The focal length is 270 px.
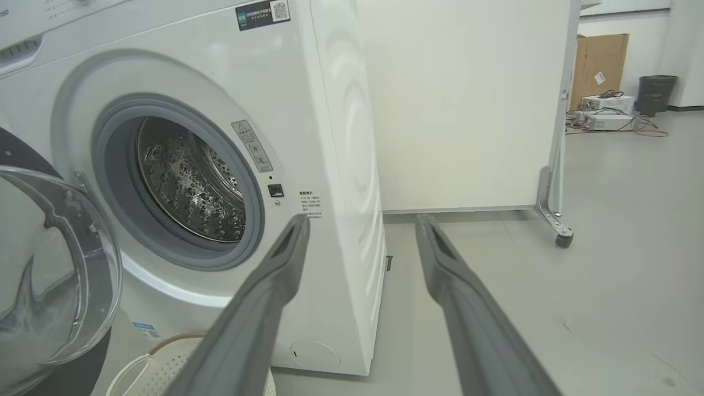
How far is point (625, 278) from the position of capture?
2.335 feet

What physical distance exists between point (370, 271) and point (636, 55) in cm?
333.2

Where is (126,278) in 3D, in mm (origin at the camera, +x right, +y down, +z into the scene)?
(-482, 133, 569)

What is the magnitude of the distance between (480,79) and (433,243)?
3.088 feet

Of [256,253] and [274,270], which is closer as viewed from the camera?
[274,270]

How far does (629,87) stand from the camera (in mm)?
2348

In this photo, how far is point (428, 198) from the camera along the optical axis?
105.6 cm

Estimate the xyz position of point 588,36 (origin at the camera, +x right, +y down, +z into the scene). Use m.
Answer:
(2.104, -1.589, 2.280)

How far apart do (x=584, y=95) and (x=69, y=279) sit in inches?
140.73

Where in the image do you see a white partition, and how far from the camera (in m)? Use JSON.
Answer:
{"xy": [467, 110], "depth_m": 0.892}

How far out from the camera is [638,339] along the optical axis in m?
0.558

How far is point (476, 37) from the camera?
0.796 meters

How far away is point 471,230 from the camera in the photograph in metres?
1.045

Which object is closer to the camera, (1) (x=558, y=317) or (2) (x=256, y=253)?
(2) (x=256, y=253)

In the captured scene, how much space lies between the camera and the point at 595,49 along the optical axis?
2298mm

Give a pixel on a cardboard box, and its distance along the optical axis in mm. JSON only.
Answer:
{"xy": [600, 66], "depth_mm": 2338}

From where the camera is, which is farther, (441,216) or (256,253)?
(441,216)

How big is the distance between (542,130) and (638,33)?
2.606 metres

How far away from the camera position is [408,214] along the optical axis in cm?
122.8
